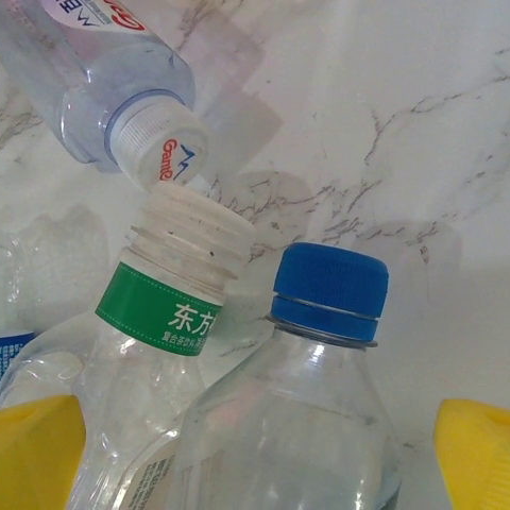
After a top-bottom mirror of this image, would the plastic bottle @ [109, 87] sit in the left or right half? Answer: left
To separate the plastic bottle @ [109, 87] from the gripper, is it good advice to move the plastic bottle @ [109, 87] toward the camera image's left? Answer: yes
